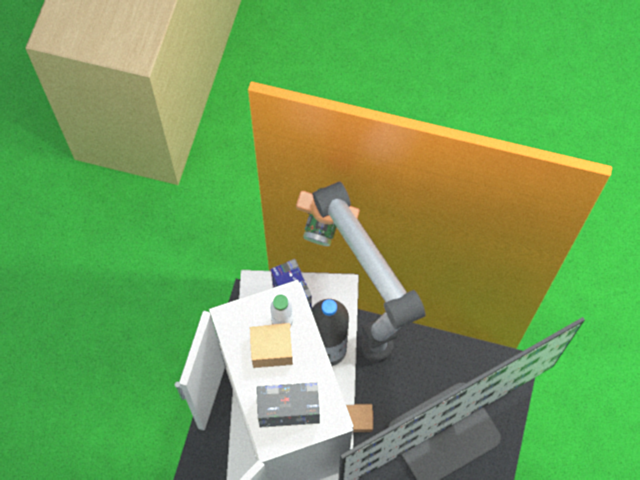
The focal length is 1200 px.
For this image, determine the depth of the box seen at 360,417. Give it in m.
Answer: 2.71 m.
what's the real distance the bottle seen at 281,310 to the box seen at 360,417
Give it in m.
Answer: 0.52 m.
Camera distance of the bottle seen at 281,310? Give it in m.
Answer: 2.29 m.
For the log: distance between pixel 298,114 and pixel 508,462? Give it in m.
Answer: 0.92 m.
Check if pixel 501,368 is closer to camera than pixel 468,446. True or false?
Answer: True.
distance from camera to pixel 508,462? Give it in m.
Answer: 2.70 m.
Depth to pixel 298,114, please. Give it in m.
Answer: 2.53 m.
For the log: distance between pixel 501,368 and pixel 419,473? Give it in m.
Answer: 0.45 m.
